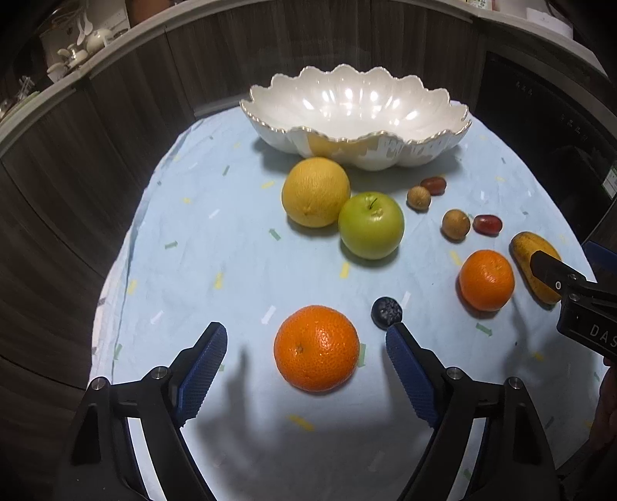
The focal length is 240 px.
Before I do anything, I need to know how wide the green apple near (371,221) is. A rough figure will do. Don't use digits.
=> forty-five millimetres
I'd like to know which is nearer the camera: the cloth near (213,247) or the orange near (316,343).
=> the orange
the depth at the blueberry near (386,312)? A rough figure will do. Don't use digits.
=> one hundred thirty-nine millimetres
